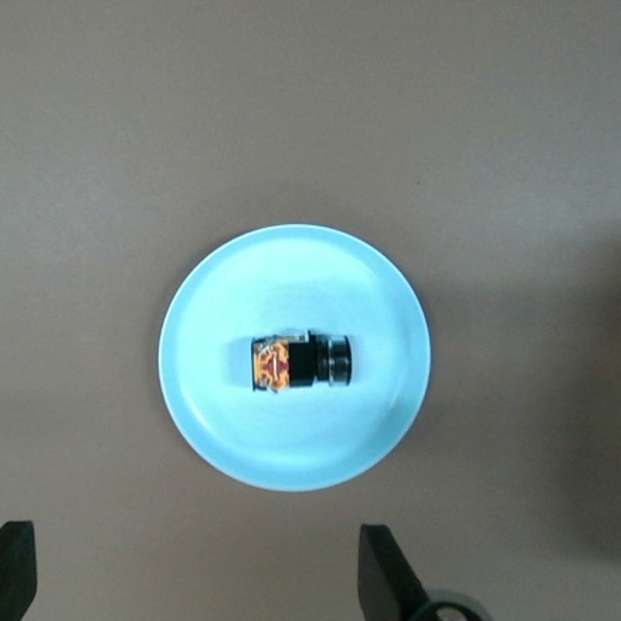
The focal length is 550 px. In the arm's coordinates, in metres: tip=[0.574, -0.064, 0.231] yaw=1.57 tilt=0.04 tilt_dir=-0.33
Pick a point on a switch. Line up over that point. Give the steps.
Switch: at (302, 363)
Spot straight below the gripper: (221, 392)
Gap right in the image ≈ 0.055 m
Gap up in the image ≈ 0.024 m
Image right, in the arm's axes = (cos(yaw), sin(yaw)) = (cos(1.57), sin(1.57)) = (0.001, 1.000)
Image up, in the arm's axes = (-sin(yaw), cos(yaw)) = (-1.000, 0.001)
Move = gap right × image right + gap up × image up = 0.055 × (0.001, 1.000) + 0.024 × (-1.000, 0.001) = (-0.024, 0.055) m
Target = tip + move = (0.574, -0.064) + (-0.024, 0.055) = (0.550, -0.009) m
Length of the move = √((-0.024)² + 0.055²) = 0.060 m
Lined up before moving (within 0.02 m)? 0.060 ≥ 0.02, so no
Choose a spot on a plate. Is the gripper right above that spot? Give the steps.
Plate: at (234, 426)
Spot straight below the gripper: (221, 392)
Gap right in the image ≈ 0.009 m
Gap up in the image ≈ -0.025 m
Image right, in the arm's axes = (cos(yaw), sin(yaw)) = (cos(1.57), sin(1.57)) = (0.001, 1.000)
Image up, in the arm's axes = (-sin(yaw), cos(yaw)) = (-1.000, 0.001)
Move = gap right × image right + gap up × image up = 0.009 × (0.001, 1.000) + (-0.025) × (-1.000, 0.001) = (0.025, 0.009) m
Target = tip + move = (0.574, -0.064) + (0.025, 0.009) = (0.599, -0.055) m
Length of the move = √(0.025² + 0.009²) = 0.027 m
Lined up (within 0.02 m)? 0.027 ≥ 0.02, so no
